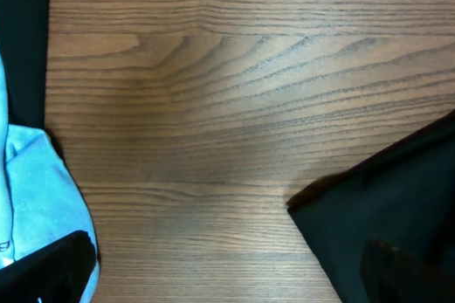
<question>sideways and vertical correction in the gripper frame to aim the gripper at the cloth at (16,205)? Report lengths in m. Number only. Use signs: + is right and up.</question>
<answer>[-0.175, -0.074]</answer>
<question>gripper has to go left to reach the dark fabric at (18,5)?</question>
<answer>Yep</answer>
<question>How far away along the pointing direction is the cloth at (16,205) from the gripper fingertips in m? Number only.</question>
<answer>0.116</answer>
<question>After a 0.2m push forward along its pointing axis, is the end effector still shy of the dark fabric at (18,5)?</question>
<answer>Nope</answer>
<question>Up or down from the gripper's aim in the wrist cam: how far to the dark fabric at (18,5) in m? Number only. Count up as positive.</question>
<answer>+0.074</answer>
